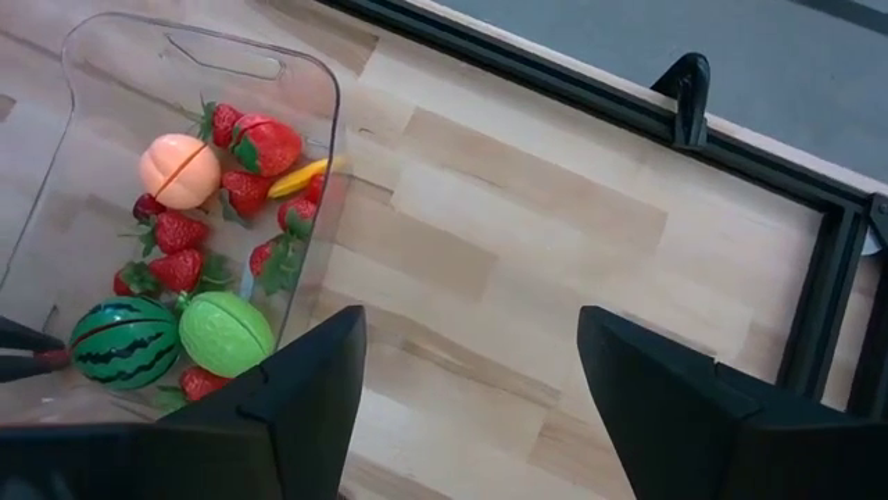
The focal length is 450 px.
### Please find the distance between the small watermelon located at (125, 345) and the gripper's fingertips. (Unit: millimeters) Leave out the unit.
271

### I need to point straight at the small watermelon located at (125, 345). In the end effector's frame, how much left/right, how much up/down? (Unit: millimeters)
left by 208, then down by 98

